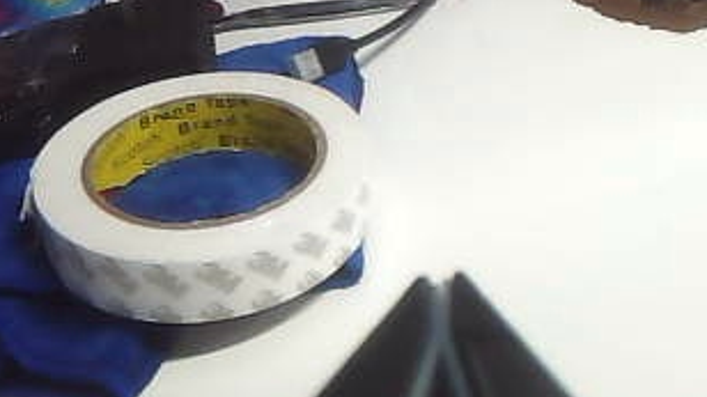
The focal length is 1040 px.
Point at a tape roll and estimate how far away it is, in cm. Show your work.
Position in the image: (171, 271)
Edges: (38, 219), (366, 178)
Apparent size = √((366 - 38)² + (219 - 178)²) = 331 px
Actual size ≈ 11.1 cm
Distance = focal length × actual size / apparent size = 1040 × 11.1 / 331 = 34.9 cm
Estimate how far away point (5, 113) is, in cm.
43.2
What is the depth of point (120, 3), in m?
0.481
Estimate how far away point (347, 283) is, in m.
0.371
